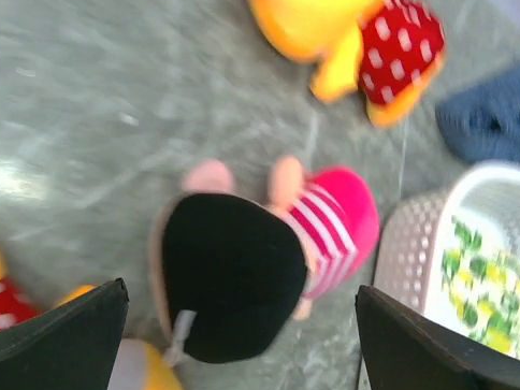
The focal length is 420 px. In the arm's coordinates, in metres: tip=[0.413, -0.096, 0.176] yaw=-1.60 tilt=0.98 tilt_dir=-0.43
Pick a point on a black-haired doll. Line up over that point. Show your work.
Black-haired doll: pixel (237, 262)
Going straight down, the gripper lands at: (159, 273)
Gap right in the picture: about 0.033 m
Gap up in the picture: about 0.007 m
Picture right, in the arm's axes = (cos(yaw), sin(yaw)) = (cos(-1.60), sin(-1.60)) = (-0.029, -1.000)
Picture up, in the arm's axes = (-sin(yaw), cos(yaw)) = (1.000, -0.029)
Move = gap right * picture right + gap up * picture up = 0.033 * (-0.029, -1.000) + 0.007 * (1.000, -0.029) = (0.006, -0.033) m
New position = tip + move = (0.413, -0.096) + (0.006, -0.033) = (0.419, -0.129) m
Length of the move = sqrt(0.006^2 + (-0.033)^2) = 0.034 m
Lined up before the move (within 0.02 m)? 0.034 >= 0.02, so no
